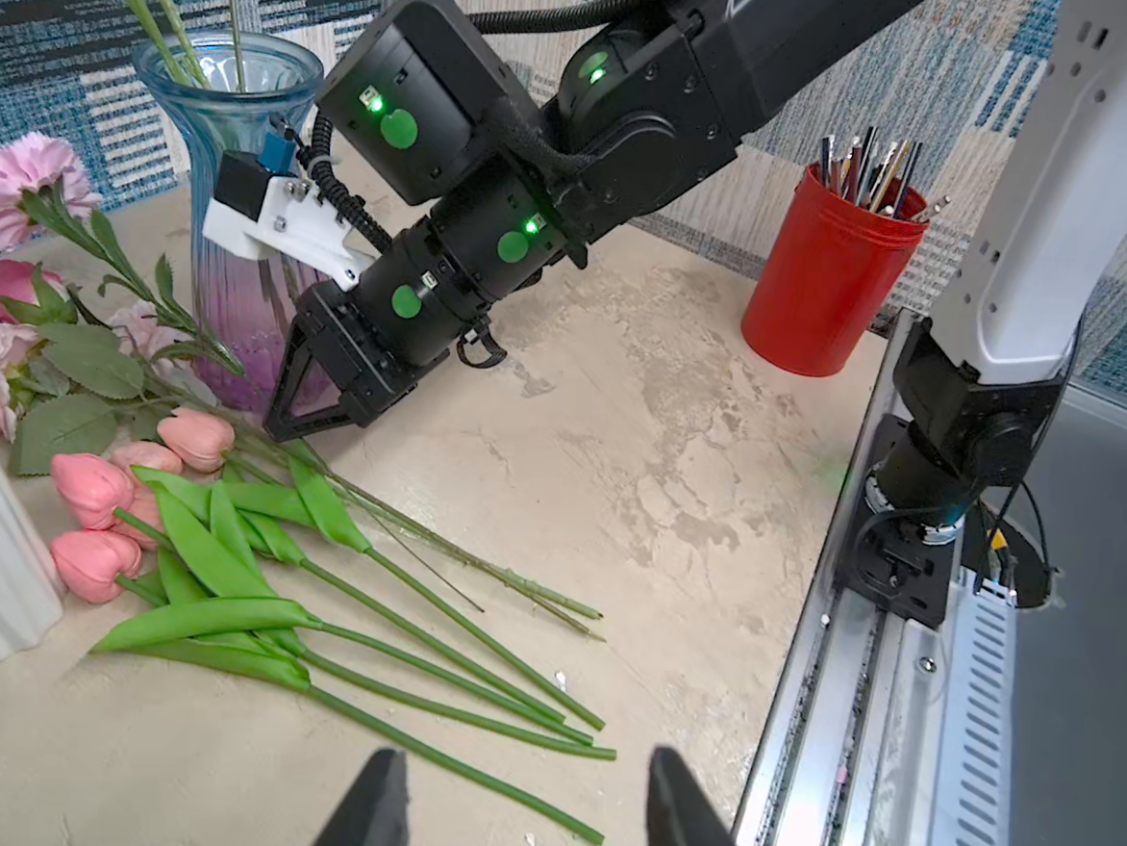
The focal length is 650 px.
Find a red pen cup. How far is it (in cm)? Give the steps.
Position in the image: (840, 250)
Edge pixels: (776, 365), (862, 208)
Apparent span = sqrt((862 - 776)^2 + (365 - 208)^2) = 179 px
Actual span ≈ 15.0 cm
Distance = focal length * actual span / apparent span = 650 * 15.0 / 179 = 54.5 cm
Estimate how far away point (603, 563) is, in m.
0.43
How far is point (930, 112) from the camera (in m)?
0.63
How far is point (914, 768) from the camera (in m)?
0.37
